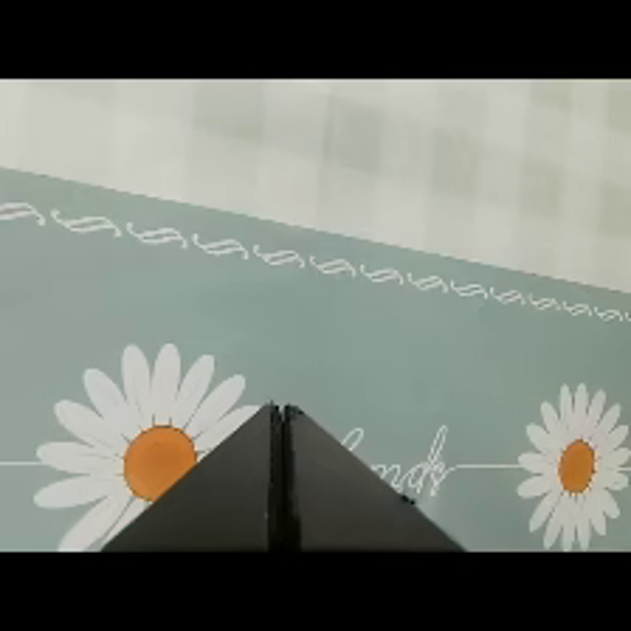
In three-dimensional space, how far apart are pixel (477, 142) and pixel (590, 294)?
A) 0.078 meters B) 0.148 meters C) 0.284 meters D) 0.041 meters
Answer:
B)
If you measured from the camera, would pixel (364, 232) or pixel (590, 294) be closer?
A) pixel (590, 294) B) pixel (364, 232)
Answer:
B)
Given 0.2 meters, is pixel (60, 271) nearer the camera than that?
A) Yes B) No
Answer:
B)
